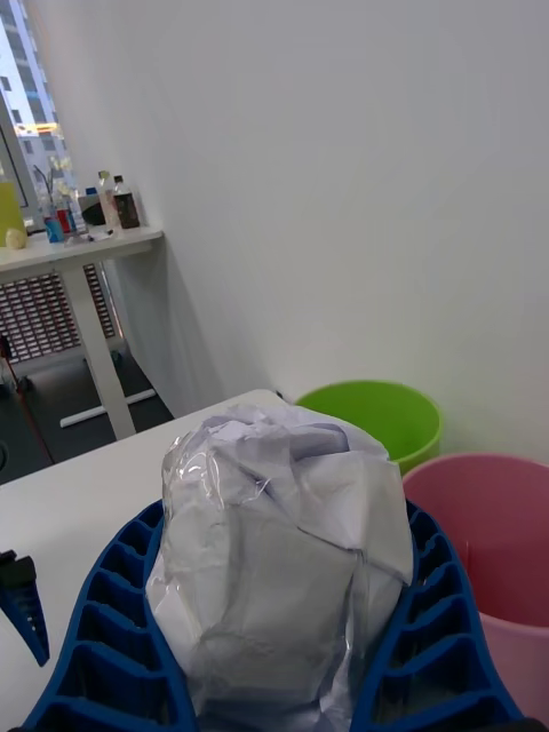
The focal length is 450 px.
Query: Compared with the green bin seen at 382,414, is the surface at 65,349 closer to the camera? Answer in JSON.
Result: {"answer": false}
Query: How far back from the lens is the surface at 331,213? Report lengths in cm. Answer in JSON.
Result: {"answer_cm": 63.5}
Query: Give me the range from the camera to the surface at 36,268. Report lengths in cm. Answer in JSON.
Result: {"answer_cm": 138.5}
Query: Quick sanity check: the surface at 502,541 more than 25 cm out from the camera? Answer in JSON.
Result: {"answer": true}
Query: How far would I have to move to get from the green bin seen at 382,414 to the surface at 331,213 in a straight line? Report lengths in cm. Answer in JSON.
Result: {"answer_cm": 29.5}
